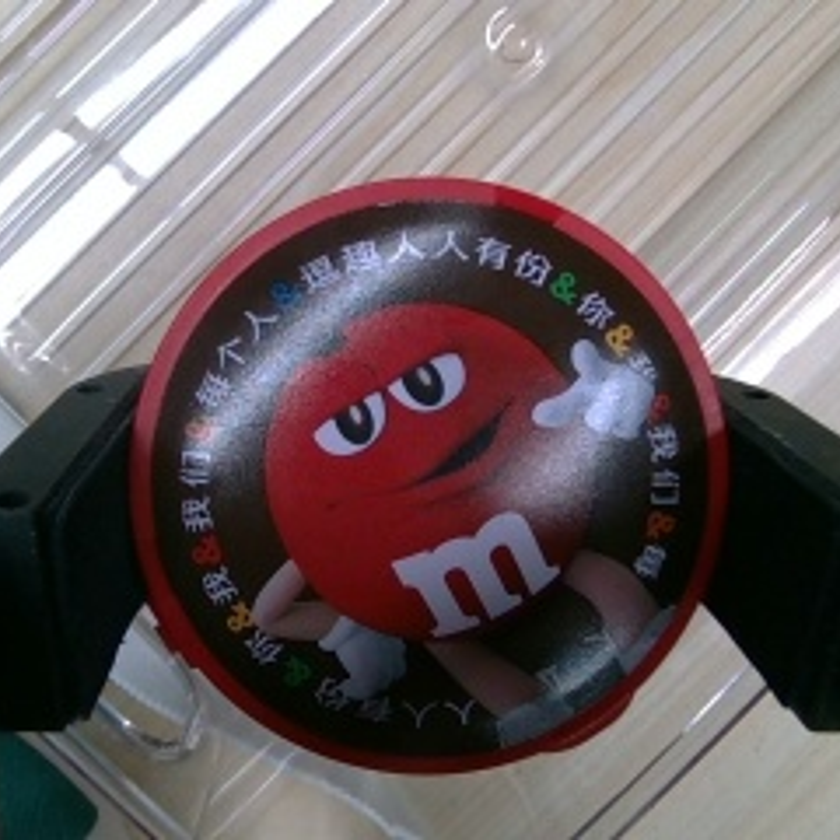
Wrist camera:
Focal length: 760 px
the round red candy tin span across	6.1 cm
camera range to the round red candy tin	7.6 cm
